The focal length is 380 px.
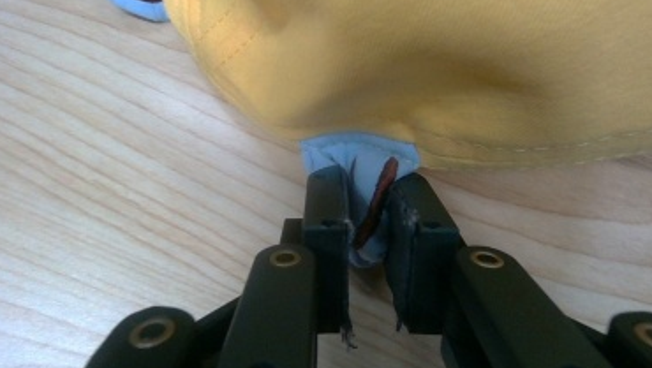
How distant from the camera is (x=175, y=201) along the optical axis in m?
0.122

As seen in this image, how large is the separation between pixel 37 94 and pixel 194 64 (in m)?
0.057

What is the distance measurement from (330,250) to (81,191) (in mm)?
94

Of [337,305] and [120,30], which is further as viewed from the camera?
[120,30]

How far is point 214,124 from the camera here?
0.132 meters

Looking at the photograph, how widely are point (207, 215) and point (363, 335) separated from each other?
0.060 meters

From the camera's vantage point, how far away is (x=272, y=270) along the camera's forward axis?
0.068 meters

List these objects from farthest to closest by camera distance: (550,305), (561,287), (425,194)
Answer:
(561,287), (425,194), (550,305)

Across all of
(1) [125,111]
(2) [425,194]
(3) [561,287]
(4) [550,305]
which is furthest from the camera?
(1) [125,111]

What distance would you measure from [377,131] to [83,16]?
0.133 metres

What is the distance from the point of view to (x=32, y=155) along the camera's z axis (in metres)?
0.128

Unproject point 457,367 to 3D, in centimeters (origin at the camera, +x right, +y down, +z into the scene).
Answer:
(2.4, 3.4, 7.0)

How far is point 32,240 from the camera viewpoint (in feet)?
0.385

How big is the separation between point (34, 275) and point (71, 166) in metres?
0.036

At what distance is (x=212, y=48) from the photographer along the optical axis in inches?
4.33

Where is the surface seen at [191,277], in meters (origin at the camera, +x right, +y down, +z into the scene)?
(-0.040, 0.028, 0.114)

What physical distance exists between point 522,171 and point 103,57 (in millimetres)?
156

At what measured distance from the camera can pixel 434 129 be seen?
0.103 meters

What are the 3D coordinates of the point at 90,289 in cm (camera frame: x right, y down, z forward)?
(-6.9, 3.1, 11.2)

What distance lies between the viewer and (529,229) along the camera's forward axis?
0.392 feet

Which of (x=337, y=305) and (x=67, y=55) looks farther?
(x=67, y=55)

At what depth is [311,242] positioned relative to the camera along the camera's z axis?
0.075 metres
